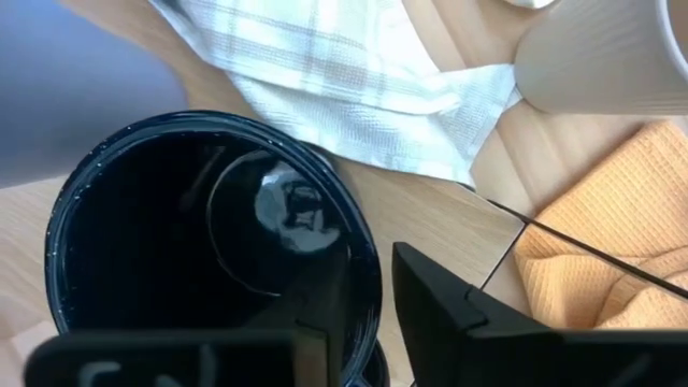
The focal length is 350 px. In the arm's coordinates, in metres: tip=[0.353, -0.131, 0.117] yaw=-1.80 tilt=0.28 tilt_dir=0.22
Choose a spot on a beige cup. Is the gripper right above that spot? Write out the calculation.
Beige cup: pixel (602, 48)
Going straight down, the gripper lands at: (375, 255)
Error right in the image ≈ 0.083 m
Error up in the image ≈ 0.072 m
Image right, in the arm's axes = (cos(yaw), sin(yaw)) = (cos(-1.80), sin(-1.80)) = (-0.227, -0.974)
Image up, in the arm's axes = (-sin(yaw), cos(yaw)) = (0.974, -0.227)
Move = error right × image right + error up × image up = 0.083 × (-0.227, -0.974) + 0.072 × (0.974, -0.227) = (0.051, -0.097) m
New position = tip + move = (0.353, -0.131) + (0.051, -0.097) = (0.404, -0.228) m
Length of the move = √(0.051² + (-0.097)²) = 0.110 m
Lined up (within 0.02 m)? 0.110 ≥ 0.02, so no
